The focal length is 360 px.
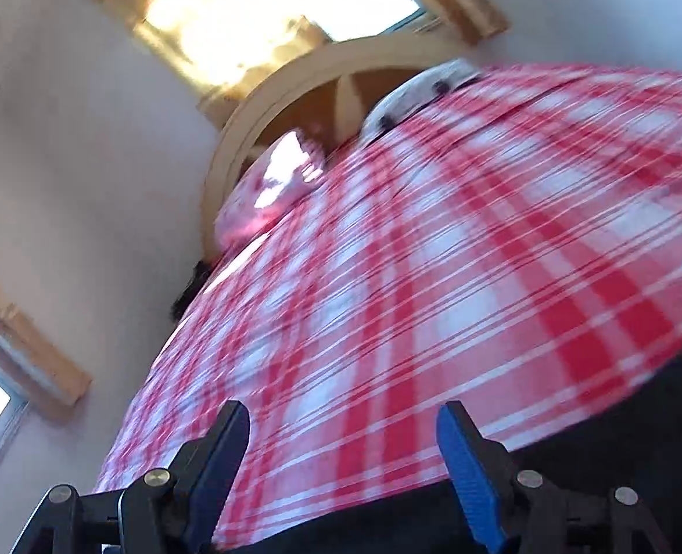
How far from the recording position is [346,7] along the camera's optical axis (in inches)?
56.98

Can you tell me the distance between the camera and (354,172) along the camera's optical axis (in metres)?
1.08

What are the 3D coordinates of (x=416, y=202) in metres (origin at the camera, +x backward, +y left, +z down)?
(-0.566, -0.123, -0.123)

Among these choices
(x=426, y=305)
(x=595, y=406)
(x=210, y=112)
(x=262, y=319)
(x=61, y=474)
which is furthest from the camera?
(x=210, y=112)

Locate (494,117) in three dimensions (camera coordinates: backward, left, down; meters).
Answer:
(-0.672, -0.329, -0.355)

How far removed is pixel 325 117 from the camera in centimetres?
165.0

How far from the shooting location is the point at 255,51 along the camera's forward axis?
1520 mm

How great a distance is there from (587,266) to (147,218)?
2255mm

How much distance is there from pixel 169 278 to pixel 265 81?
1.36m

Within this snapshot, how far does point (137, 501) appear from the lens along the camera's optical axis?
0.190 feet

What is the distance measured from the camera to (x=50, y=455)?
1.05 m

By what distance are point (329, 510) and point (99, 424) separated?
1.73 meters

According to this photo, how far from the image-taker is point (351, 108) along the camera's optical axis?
63.90 inches

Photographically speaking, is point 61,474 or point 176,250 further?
point 176,250

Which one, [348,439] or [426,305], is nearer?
[348,439]

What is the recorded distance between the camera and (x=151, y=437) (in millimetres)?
571

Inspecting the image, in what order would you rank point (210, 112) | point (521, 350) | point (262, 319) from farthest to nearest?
point (210, 112) > point (262, 319) > point (521, 350)

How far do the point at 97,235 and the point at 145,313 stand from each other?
0.63m

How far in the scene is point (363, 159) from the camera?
44.94 inches

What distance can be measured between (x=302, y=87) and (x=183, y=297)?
4.097 ft

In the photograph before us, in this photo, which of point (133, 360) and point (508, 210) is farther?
point (133, 360)

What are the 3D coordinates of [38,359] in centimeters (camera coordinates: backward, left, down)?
(-110.5, 131.7, 31.4)

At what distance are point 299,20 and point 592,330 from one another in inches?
73.22
